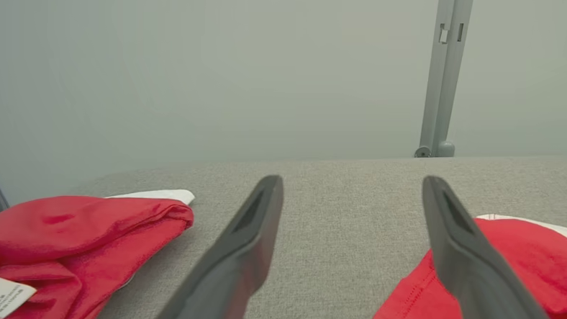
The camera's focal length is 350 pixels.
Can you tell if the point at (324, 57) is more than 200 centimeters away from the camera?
No.
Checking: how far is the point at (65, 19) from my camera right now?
69.2 centimeters.
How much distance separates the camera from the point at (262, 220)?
8.6 centimeters.
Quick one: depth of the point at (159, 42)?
69.9 centimeters.
